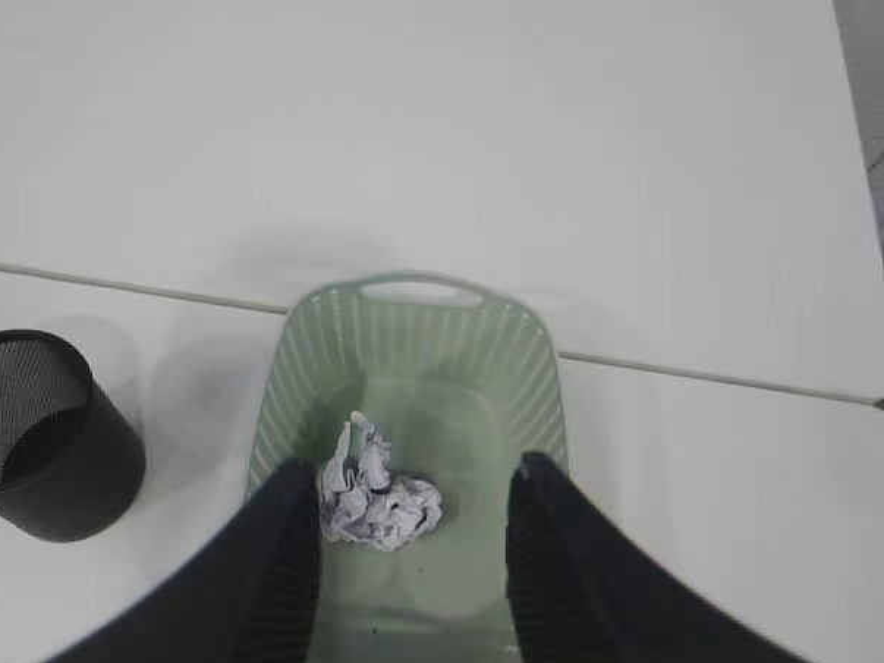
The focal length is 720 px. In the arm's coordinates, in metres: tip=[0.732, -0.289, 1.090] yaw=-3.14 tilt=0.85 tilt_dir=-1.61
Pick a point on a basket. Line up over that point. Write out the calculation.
Basket: at (442, 360)
Where the gripper would land: (378, 596)
Gap right in the image ≈ 0.038 m
Gap up in the image ≈ 0.136 m
Image right, in the arm's axes = (cos(yaw), sin(yaw)) = (cos(-3.14), sin(-3.14)) = (-1.000, -0.002)
Image up, in the arm's axes = (-sin(yaw), cos(yaw)) = (0.002, -1.000)
Move = gap right * image right + gap up * image up = 0.038 * (-1.000, -0.002) + 0.136 * (0.002, -1.000) = (-0.038, -0.136) m
New position = tip + move = (0.732, -0.289) + (-0.038, -0.136) = (0.694, -0.425) m
Length of the move = sqrt((-0.038)^2 + (-0.136)^2) = 0.141 m
Lined up already (within 0.02 m)? 0.141 >= 0.02, so no
